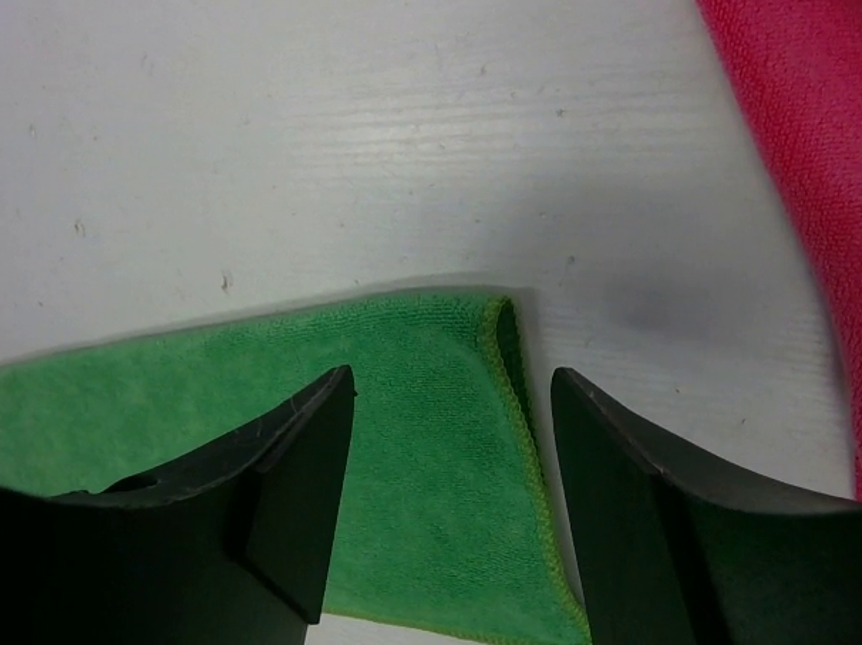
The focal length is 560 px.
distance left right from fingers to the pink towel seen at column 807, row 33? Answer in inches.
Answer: 3.0 inches right
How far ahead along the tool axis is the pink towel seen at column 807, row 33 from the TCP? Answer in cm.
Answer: 3.9 centimetres
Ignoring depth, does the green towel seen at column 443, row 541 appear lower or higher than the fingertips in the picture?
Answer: lower
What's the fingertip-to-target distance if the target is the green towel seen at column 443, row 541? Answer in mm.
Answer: 104 millimetres
